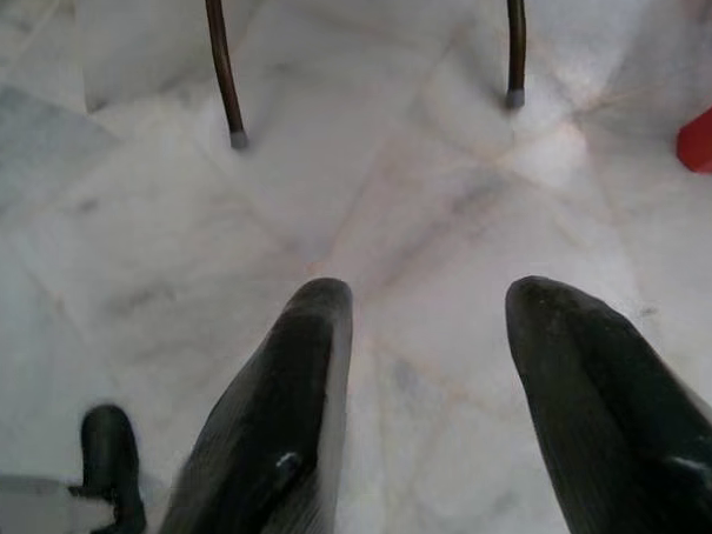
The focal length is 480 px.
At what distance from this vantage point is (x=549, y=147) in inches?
27.21

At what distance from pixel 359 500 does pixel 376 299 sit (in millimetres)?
275

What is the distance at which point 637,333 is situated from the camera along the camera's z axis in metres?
0.071

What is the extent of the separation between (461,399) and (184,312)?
413 millimetres

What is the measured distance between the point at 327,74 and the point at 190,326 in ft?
1.416

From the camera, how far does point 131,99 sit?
734mm

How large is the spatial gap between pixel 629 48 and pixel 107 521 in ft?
3.314

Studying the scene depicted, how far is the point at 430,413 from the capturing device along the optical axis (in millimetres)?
661

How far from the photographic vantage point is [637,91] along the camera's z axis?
698 mm

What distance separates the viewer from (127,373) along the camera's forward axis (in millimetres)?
691

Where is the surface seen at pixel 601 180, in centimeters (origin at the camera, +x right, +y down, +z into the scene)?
(35.8, -12.6, 68.7)

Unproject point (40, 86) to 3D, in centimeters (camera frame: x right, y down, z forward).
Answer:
(-50.2, -28.8, 75.3)

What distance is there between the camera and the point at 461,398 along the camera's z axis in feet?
2.169

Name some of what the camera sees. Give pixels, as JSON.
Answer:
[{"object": "red stool", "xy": [711, 132]}]

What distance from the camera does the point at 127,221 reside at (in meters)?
0.706
